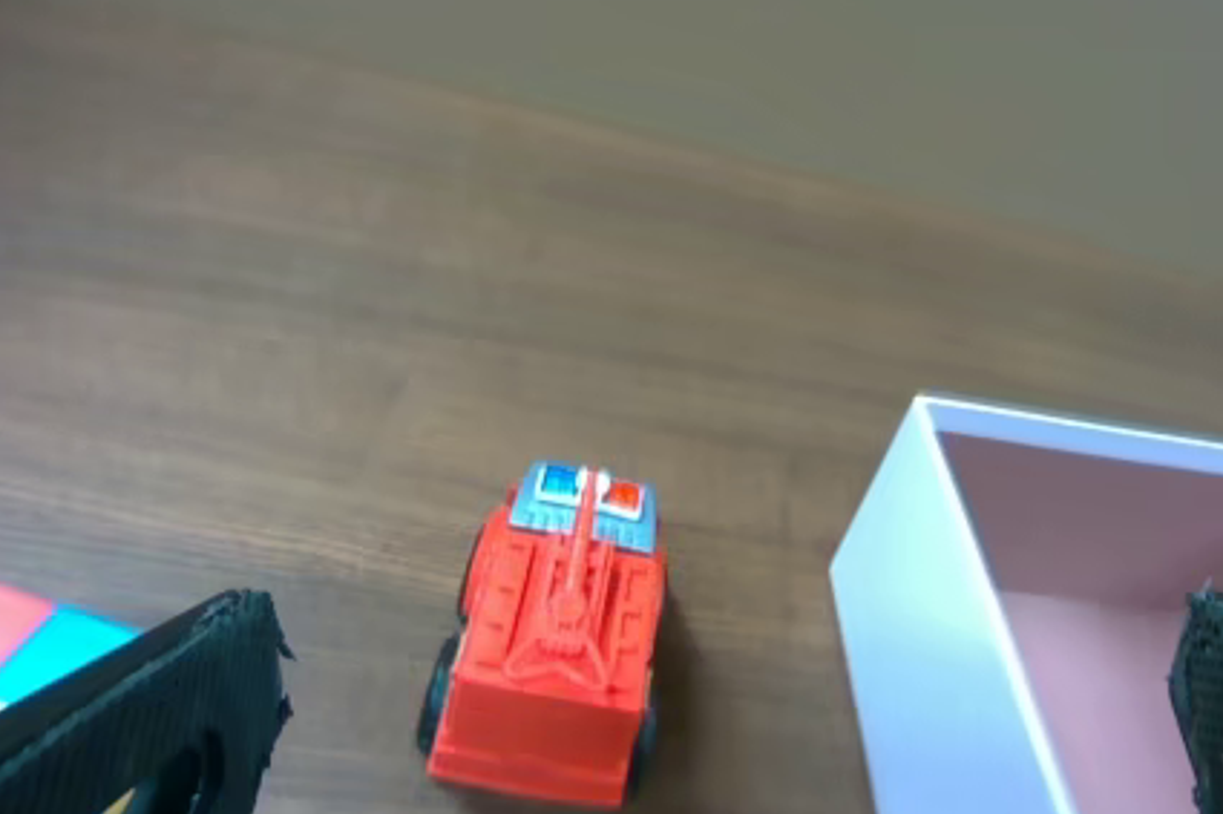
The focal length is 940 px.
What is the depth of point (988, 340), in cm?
52.3
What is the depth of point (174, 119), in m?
0.490
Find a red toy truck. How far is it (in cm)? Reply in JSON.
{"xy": [536, 726], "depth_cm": 21.7}
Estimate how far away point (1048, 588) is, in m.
0.363
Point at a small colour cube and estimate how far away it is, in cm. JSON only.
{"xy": [76, 637], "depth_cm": 21.3}
